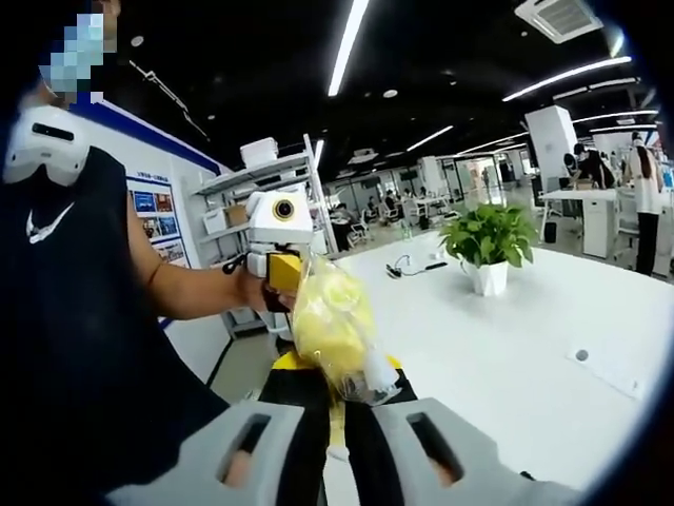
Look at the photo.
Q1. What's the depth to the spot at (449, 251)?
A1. Depth: 74.3 centimetres.

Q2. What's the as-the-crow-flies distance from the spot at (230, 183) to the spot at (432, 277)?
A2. approx 246.4 centimetres

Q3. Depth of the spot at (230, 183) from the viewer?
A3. The camera is 240.8 centimetres from the spot at (230, 183).

